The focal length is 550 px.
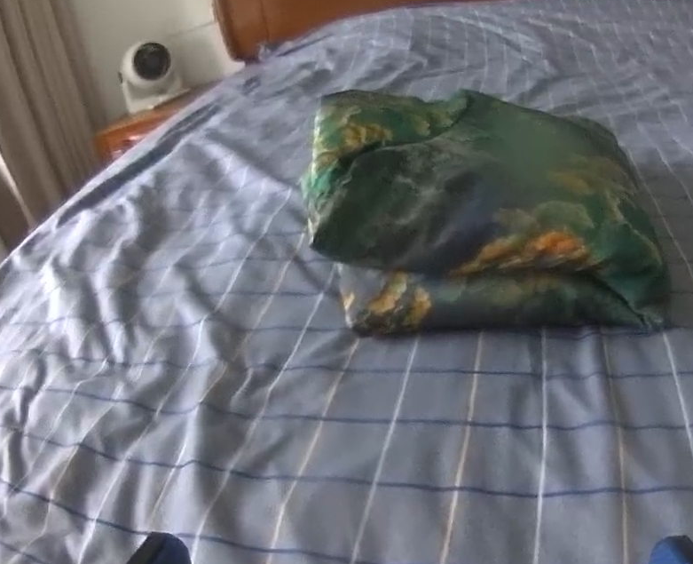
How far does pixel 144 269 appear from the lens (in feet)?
2.017

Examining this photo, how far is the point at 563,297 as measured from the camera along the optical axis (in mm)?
358

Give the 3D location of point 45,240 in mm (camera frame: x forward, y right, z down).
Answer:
(796, -486, -87)

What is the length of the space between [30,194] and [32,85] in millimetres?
479

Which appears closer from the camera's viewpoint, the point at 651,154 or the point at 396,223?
the point at 396,223

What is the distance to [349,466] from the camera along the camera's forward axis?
30.3 cm

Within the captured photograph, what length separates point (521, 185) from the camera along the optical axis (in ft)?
1.185

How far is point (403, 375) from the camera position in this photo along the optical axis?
36.0 centimetres

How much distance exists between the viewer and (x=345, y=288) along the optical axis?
40.9cm

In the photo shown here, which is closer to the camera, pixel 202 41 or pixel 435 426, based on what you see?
pixel 435 426

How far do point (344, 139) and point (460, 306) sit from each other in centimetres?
14.7

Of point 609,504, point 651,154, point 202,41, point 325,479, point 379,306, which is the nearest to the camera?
point 609,504

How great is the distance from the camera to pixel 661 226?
47.8 cm

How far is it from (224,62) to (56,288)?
1.845 metres

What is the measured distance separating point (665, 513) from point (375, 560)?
0.152 metres

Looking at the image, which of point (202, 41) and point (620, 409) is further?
point (202, 41)

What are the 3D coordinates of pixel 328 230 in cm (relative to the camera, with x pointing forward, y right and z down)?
(34.8, -1.1, -3.3)

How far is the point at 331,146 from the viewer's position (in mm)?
396

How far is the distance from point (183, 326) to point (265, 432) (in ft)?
0.607

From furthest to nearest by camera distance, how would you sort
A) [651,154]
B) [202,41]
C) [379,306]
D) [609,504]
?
[202,41], [651,154], [379,306], [609,504]

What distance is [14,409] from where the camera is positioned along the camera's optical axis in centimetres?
44.9

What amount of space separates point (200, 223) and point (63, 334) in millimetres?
225

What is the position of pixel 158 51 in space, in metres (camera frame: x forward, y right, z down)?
(2.115, -0.812, -1.002)
